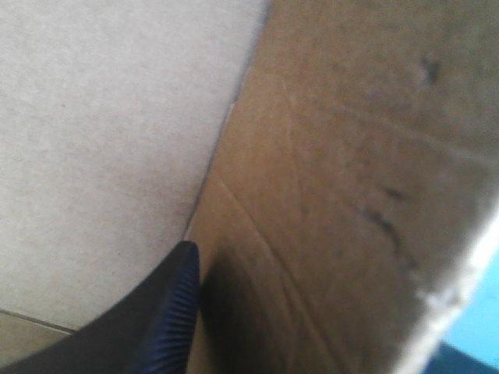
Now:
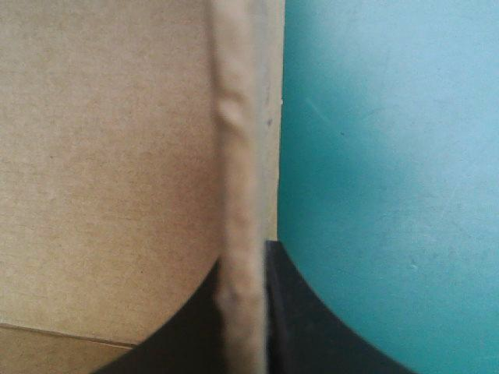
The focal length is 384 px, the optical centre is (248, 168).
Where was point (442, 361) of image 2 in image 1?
out of view
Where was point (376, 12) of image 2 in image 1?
[211, 26]
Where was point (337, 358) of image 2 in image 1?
on the gripper
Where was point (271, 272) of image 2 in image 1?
on the gripper
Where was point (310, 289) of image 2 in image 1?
on the gripper
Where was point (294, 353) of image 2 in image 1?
on the gripper
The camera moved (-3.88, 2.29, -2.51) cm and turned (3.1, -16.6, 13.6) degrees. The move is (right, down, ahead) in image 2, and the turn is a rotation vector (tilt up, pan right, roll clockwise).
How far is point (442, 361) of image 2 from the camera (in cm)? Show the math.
In image 1: out of view, so can't triangulate
Estimated depth ≈ 19.3 cm
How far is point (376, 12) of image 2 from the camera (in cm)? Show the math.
In image 1: (211, 26)
Lens distortion: small
Corrected for the turn = (211, 26) rotated by (-3.1, 16.6, -13.6) degrees = (292, 48)
Shift in x = 292 - 376 = -84 px
Pixels from centre = 292 - 248 = 44 px
Depth = (focal length × move right - pixels from centre × move ahead) / shift = (384 × (-3.88) - 44 × (-2.51)) / (-84) = (-1489.92 - (-110.44)) / (-84) = -1379.48 / (-84) = 16.4 cm
